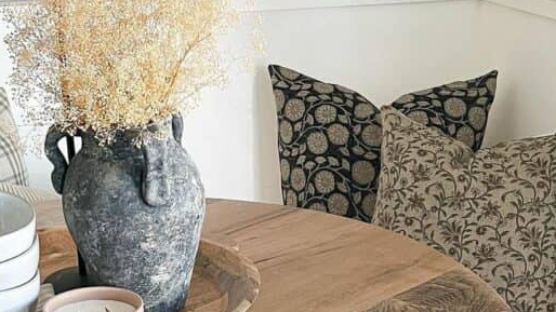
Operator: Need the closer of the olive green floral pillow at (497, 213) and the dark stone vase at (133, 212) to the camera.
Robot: Going with the dark stone vase.
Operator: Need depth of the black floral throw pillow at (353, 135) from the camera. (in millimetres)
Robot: That's 3080 millimetres.
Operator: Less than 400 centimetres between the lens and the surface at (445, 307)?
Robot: Yes.
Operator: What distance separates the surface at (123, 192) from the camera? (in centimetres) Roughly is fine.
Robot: Maybe 196 centimetres.
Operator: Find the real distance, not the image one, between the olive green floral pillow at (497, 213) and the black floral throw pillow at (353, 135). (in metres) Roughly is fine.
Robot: Around 0.40 metres, point to point.
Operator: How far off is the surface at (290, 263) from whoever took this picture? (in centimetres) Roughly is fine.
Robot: It's roughly 224 centimetres from the lens.
